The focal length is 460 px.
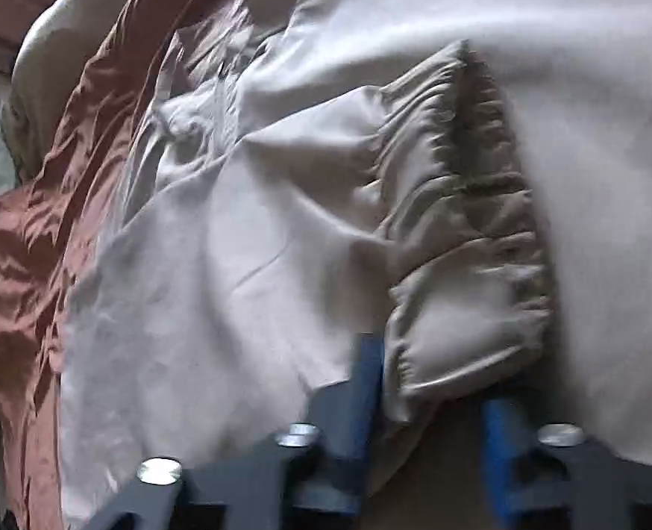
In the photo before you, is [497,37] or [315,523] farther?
[497,37]

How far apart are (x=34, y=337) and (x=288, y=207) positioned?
2.000 ft

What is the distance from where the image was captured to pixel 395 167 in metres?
0.13

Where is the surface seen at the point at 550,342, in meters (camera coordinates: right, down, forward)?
(0.051, 0.019, 0.098)

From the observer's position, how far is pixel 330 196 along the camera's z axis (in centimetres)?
15.1

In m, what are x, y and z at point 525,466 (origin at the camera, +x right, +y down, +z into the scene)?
(0.033, 0.037, 0.072)

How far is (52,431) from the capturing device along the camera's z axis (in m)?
0.43

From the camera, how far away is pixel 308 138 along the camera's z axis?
158 mm

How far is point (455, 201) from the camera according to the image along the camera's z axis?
0.11 metres

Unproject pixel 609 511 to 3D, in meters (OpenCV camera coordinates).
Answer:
(0.040, 0.039, 0.054)

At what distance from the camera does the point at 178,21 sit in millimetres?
438

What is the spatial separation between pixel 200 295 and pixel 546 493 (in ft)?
0.49

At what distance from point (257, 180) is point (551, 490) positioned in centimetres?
14.9

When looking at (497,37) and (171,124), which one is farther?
(171,124)

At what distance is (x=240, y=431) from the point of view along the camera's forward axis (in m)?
0.15

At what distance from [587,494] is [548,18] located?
0.14 m

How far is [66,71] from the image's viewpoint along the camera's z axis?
2.374 feet

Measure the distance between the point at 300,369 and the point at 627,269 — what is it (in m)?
0.09

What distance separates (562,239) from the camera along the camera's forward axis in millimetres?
102

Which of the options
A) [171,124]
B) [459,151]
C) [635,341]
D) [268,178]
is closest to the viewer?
[635,341]

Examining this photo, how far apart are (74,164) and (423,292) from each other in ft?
2.17

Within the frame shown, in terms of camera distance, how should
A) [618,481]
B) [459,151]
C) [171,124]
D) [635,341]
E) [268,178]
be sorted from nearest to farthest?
[618,481] → [635,341] → [459,151] → [268,178] → [171,124]

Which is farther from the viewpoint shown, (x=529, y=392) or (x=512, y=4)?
(x=512, y=4)
